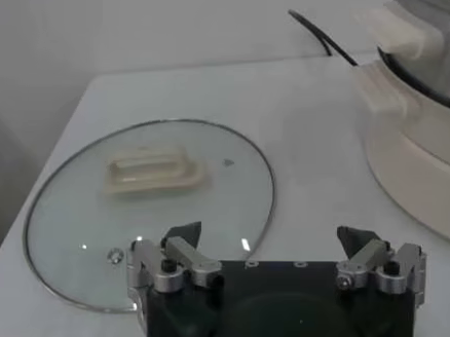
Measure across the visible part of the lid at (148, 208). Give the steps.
Actual size ≈ 28.3 cm
Endpoints: (30, 264), (263, 156)
Size in pixels = sqrt((263 - 30)^2 + (264 - 156)^2) = 257 px
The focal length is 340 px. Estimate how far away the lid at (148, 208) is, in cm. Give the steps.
Distance = focal length * actual size / size in pixels = 340 * 28.3 / 257 = 37.4 cm
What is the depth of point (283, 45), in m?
0.651
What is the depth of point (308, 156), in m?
0.457
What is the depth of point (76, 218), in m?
0.373
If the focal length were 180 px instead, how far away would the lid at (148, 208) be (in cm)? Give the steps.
Distance = focal length * actual size / size in pixels = 180 * 28.3 / 257 = 19.8 cm
